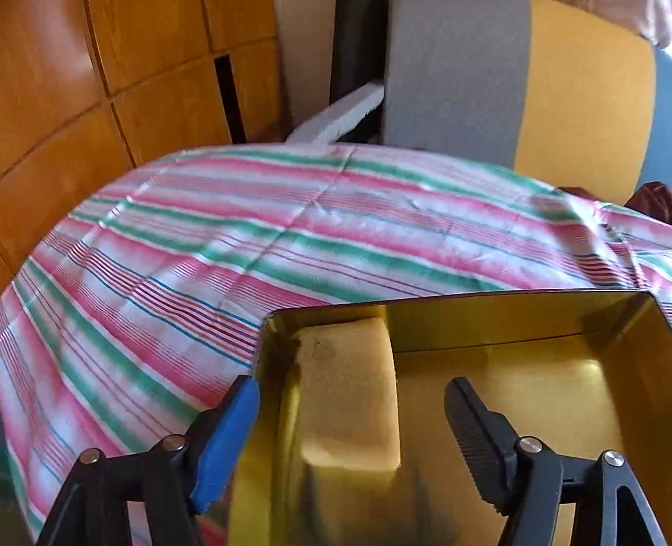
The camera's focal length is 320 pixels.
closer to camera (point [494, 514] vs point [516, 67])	point [494, 514]
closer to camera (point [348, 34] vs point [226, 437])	point [226, 437]
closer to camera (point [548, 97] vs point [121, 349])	point [121, 349]
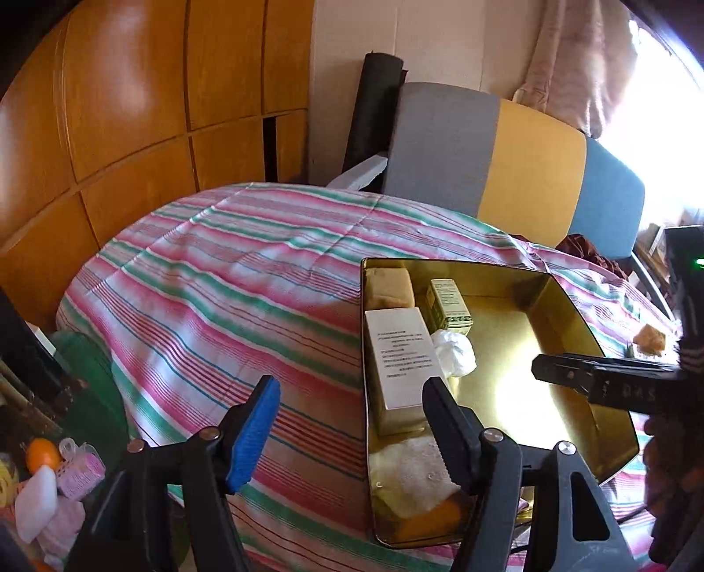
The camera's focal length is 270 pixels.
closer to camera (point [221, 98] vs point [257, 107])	point [221, 98]
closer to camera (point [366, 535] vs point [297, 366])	point [366, 535]
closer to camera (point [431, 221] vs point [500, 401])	point [500, 401]
